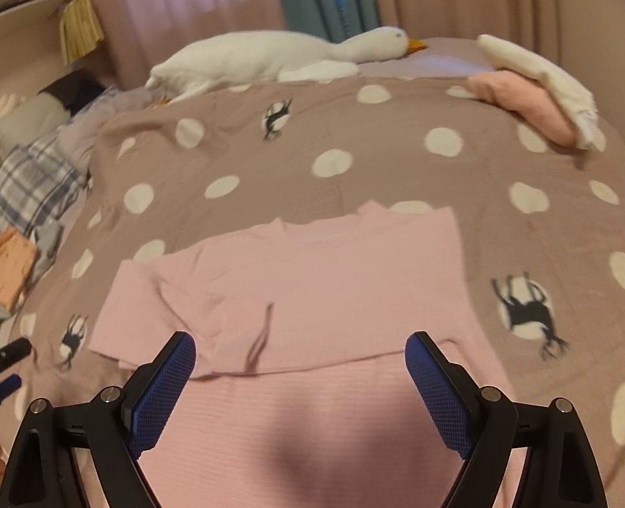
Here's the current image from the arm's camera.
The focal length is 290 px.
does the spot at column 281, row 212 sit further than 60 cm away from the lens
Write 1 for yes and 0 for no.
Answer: 0
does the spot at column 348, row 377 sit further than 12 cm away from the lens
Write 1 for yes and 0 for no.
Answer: 1
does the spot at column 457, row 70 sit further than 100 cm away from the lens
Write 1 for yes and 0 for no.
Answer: 0
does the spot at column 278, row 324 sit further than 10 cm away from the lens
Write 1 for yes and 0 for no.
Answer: 1
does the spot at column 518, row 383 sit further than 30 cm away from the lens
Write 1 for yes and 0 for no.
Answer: 0
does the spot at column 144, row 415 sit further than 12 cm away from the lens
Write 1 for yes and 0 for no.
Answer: 0
